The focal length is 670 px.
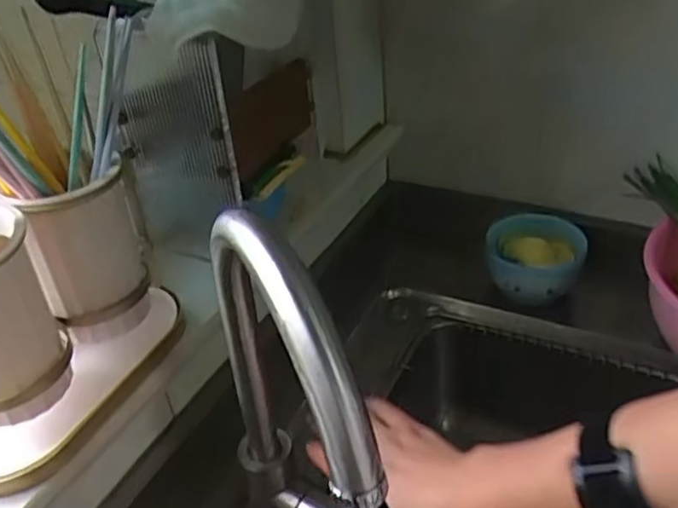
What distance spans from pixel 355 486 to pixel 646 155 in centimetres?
73.5

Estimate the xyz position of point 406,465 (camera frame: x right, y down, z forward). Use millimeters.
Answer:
(46, 146, 459)

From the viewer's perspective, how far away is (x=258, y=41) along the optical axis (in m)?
0.52

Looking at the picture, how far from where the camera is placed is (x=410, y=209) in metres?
0.82

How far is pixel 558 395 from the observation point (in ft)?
2.56

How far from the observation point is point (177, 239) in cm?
67.2

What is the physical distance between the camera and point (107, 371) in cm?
51.7

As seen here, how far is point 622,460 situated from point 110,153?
1.239ft

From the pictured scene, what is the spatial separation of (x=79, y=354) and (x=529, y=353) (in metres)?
0.49

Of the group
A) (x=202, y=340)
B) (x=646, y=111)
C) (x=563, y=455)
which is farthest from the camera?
(x=646, y=111)

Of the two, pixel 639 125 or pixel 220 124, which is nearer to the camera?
pixel 220 124

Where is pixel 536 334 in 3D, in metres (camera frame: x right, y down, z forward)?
(0.224, 0.092, 0.756)

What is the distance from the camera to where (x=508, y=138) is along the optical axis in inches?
37.55

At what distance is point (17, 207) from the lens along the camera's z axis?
0.44 metres

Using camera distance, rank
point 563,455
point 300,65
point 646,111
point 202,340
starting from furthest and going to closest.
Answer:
point 646,111 → point 300,65 → point 202,340 → point 563,455

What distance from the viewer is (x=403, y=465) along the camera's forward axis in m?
0.46

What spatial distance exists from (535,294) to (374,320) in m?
0.19

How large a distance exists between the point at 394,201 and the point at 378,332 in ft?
0.53

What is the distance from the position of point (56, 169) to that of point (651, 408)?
0.43 m

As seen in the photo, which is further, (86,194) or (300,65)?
(300,65)

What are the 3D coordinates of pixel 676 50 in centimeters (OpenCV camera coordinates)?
(34.9, -21.0, 68.4)

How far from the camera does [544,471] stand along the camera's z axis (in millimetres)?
387
